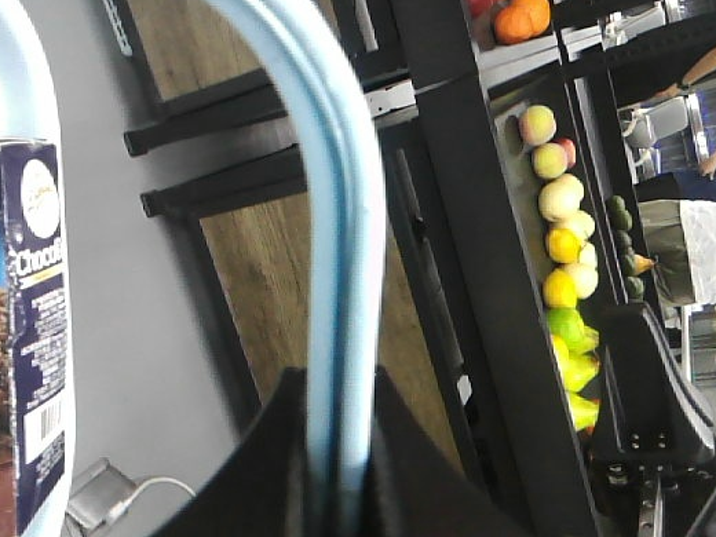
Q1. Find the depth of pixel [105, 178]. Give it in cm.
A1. 128

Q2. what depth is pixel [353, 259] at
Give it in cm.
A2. 9

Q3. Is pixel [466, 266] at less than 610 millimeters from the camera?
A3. no

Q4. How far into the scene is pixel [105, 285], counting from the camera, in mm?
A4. 1247

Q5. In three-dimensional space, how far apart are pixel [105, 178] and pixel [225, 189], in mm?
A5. 227

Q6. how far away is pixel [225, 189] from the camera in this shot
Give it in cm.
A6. 131

